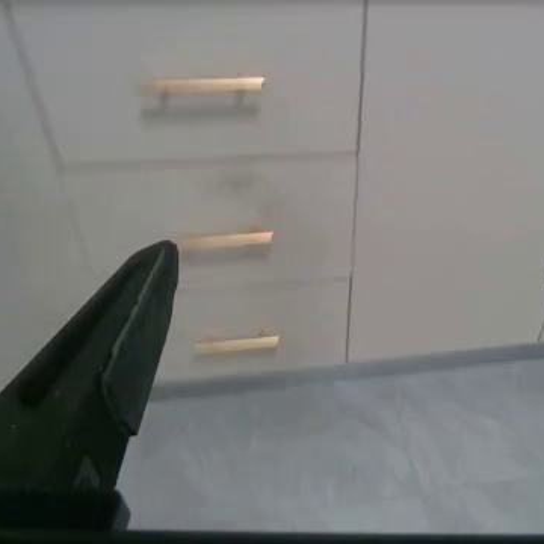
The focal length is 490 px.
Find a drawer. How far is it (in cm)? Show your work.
Pixel: (103, 46)
Opposite edges: (37, 83), (359, 81)
Size in pixels = √((359 - 37)² + (83 - 81)²) = 322 px
Physical size ≈ 37.4 cm
Depth = focal length × physical size / size in pixels = 490 × 37.4 / 322 = 56.9 cm
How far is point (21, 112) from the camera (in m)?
0.57
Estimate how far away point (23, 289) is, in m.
0.73
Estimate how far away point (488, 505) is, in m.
0.84
